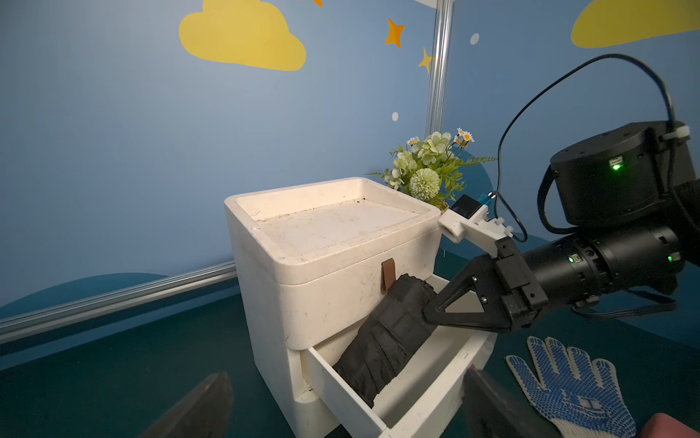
Prompt: What's the distance to the glove at (572,387) from the camera position? A rough figure will do.
Response: 363 millimetres

Prompt: If I'm looking through this camera, how far away is the white drawer chest at (333,299)? A rough figure will do.
Response: 239 millimetres

Prompt: How long would a straight line from point (575,292) to the black umbrella at (385,337) be? A rough figure will do.
Response: 169 millimetres

